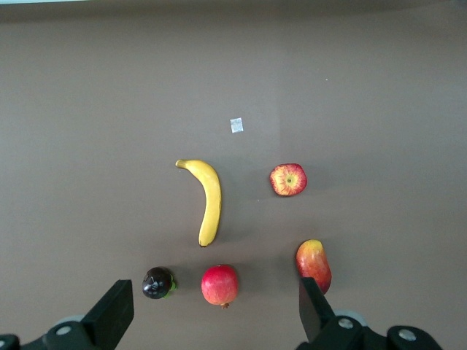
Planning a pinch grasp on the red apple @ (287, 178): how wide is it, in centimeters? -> Close to 7.0 centimeters.
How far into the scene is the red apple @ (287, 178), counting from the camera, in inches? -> Close to 21.9 inches.
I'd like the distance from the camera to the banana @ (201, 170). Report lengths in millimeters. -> Its depth is about 585 millimeters.
